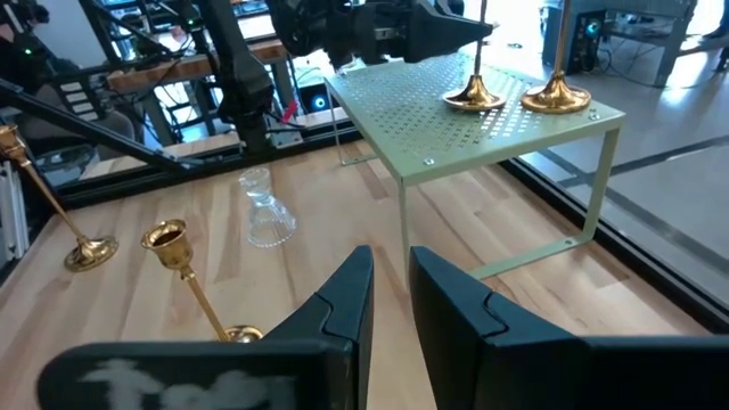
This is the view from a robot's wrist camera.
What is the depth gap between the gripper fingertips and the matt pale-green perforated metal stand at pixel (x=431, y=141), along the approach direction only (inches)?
10.0 inches
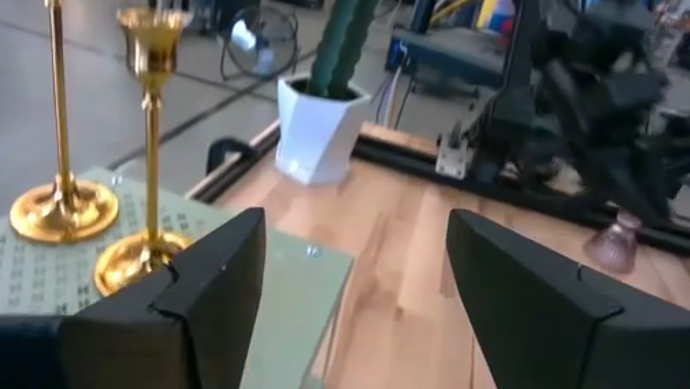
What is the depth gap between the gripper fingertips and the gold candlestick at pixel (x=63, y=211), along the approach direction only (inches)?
6.6 inches
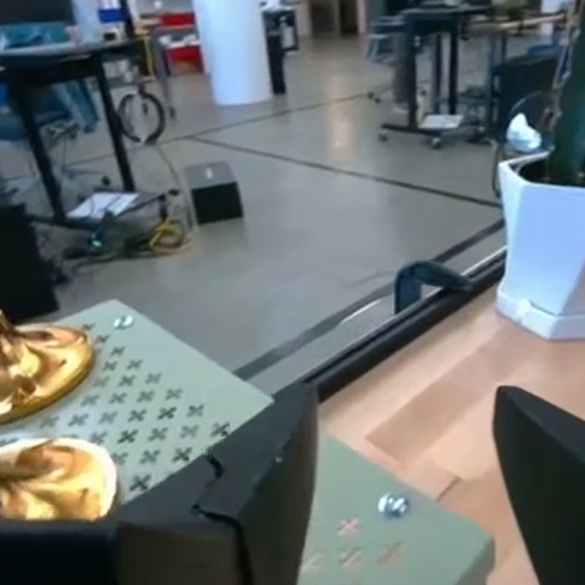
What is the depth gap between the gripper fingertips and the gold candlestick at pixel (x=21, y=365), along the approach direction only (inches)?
4.1 inches
